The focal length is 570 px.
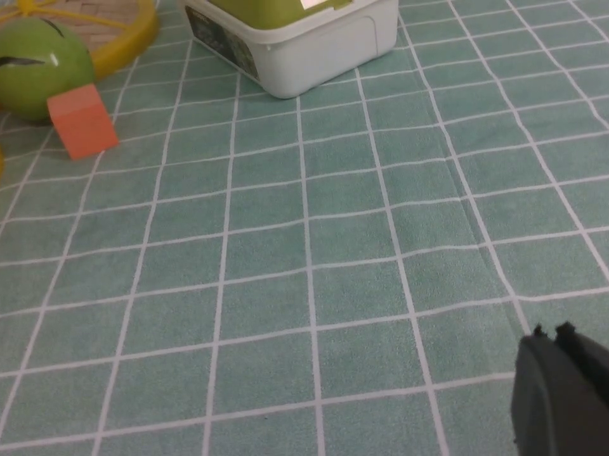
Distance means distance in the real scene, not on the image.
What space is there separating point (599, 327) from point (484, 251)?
0.07 metres

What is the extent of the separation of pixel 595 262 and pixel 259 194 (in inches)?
7.70

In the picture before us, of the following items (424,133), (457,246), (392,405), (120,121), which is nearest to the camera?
(392,405)

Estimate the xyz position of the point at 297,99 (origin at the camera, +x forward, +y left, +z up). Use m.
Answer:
(0.442, 0.005, 0.099)

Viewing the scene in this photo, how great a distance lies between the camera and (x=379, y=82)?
1.445 feet

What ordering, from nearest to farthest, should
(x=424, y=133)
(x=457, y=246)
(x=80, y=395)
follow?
(x=80, y=395) → (x=457, y=246) → (x=424, y=133)

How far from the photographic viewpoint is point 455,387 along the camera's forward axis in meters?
0.24

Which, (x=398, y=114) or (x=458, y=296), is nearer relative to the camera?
(x=458, y=296)

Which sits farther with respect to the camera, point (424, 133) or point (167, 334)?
point (424, 133)

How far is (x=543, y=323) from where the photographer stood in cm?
26.2

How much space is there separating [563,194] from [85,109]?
1.042ft

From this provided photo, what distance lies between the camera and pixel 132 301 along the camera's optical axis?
31.4cm

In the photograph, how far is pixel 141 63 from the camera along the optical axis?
1.738ft

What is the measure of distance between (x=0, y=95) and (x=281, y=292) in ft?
0.95

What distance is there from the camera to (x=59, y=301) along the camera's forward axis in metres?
0.32

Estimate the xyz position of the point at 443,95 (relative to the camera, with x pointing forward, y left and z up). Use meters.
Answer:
(0.415, -0.101, 0.096)

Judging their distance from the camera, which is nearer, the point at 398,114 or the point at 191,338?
the point at 191,338

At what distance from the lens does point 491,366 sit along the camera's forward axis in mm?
250

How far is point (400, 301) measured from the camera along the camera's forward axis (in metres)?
0.28

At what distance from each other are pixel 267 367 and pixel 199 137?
0.696 ft

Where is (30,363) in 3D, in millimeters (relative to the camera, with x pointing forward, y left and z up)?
(293, 137, -68)

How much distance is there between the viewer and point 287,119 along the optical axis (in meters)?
0.42

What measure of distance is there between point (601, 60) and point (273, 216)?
271 millimetres
